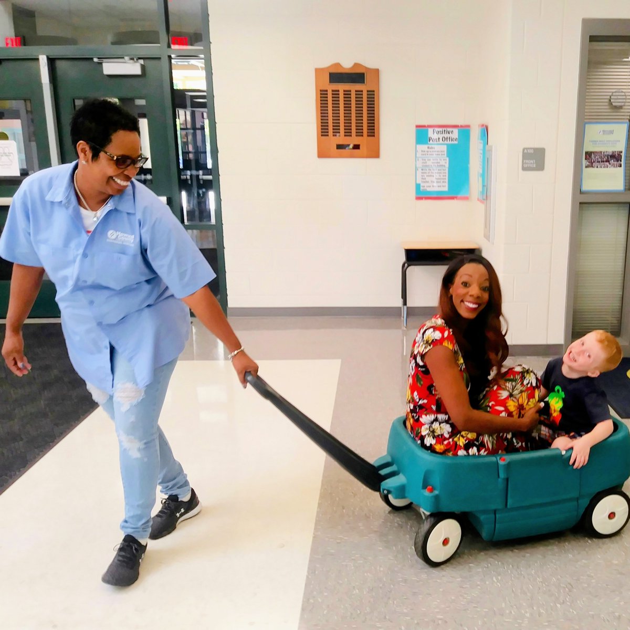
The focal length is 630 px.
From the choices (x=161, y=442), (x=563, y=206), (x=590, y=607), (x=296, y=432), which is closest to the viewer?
(x=590, y=607)

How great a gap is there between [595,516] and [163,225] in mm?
1651

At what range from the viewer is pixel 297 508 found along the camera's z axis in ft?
7.64

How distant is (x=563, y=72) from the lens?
3.54m

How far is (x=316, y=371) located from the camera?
3799 millimetres

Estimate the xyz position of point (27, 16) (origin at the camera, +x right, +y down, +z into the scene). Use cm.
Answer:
(-221, -230, 484)

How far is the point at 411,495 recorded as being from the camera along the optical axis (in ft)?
6.47

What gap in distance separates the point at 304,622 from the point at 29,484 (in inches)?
53.6

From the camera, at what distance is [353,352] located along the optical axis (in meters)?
4.16

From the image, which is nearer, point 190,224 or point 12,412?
point 12,412

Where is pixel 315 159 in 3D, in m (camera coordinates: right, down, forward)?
(0.00, -1.18, 4.77)

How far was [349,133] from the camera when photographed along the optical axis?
4.70 metres

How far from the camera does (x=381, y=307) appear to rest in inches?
198

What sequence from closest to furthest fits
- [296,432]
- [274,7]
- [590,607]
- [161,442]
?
1. [590,607]
2. [161,442]
3. [296,432]
4. [274,7]

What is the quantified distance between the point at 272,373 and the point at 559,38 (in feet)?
8.20

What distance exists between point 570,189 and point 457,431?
2280 millimetres

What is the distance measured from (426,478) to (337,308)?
3.18 metres

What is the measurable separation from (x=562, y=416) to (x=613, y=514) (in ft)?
1.15

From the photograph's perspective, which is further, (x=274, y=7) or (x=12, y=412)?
(x=274, y=7)

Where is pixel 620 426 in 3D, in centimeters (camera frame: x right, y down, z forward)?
(101, 37, 209)

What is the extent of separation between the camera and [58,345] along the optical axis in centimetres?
446

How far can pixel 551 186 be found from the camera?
3.69 metres

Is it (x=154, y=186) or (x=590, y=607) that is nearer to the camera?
(x=590, y=607)
